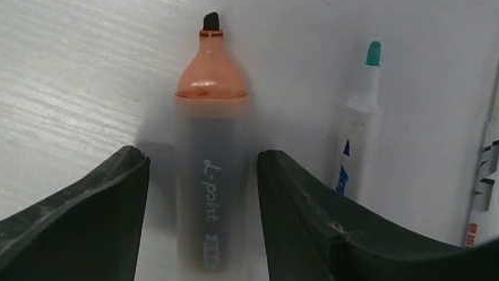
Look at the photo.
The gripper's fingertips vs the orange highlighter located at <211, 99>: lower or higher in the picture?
lower
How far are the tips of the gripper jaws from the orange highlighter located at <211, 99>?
about 2.6 centimetres
